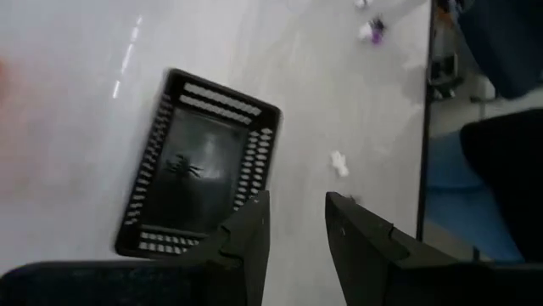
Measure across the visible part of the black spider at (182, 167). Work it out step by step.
True span ≈ 3.1 cm
Edges: (171, 160), (197, 177)
Apparent span = √((197 - 171)² + (177 - 160)²) = 31 px
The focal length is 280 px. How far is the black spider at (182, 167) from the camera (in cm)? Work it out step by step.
Depth = focal length · true span / apparent span = 280 · 3.1 / 31 = 28.0 cm
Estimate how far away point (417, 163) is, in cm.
43.8
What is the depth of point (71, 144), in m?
0.244
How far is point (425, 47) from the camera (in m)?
0.474
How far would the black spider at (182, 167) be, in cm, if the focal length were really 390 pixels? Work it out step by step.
Depth = focal length · true span / apparent span = 390 · 3.1 / 31 = 39.0 cm
